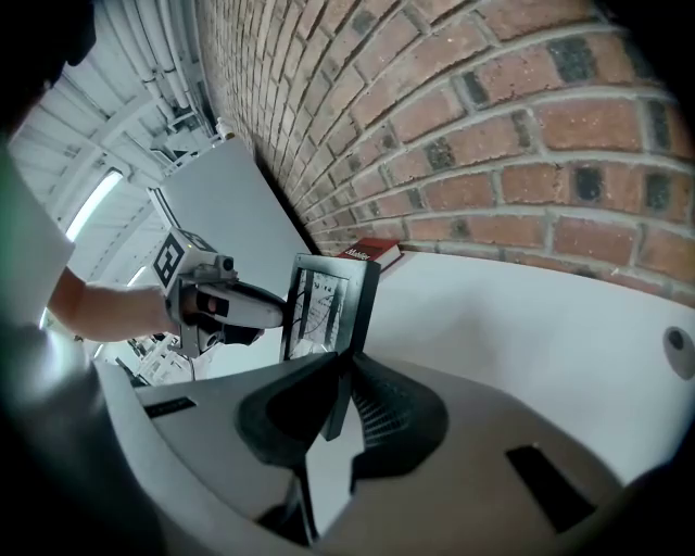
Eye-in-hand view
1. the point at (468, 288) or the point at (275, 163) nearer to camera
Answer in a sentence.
The point at (468, 288) is nearer the lens.
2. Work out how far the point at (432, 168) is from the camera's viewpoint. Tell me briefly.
0.203 meters, roughly.
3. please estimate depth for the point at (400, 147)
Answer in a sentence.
The camera is 0.217 meters from the point at (400, 147).
